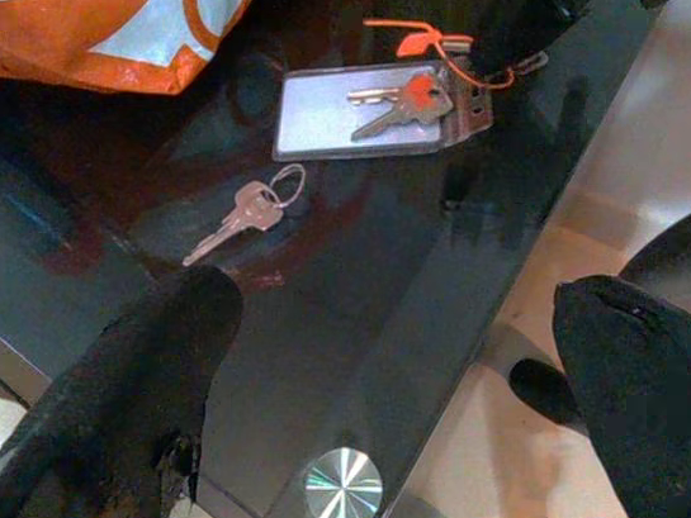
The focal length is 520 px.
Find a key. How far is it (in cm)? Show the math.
Position in the image: (256, 212)
Opposite edges: (184, 259), (267, 199)
Span in pixels = √((267 - 184)² + (259 - 199)²) = 102 px
Physical span ≈ 4.8 cm
Distance = focal length · physical span / span in pixels = 520 · 4.8 / 102 = 24.5 cm
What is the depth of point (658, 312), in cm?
7.7
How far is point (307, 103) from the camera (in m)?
0.261
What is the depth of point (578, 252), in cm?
78.0
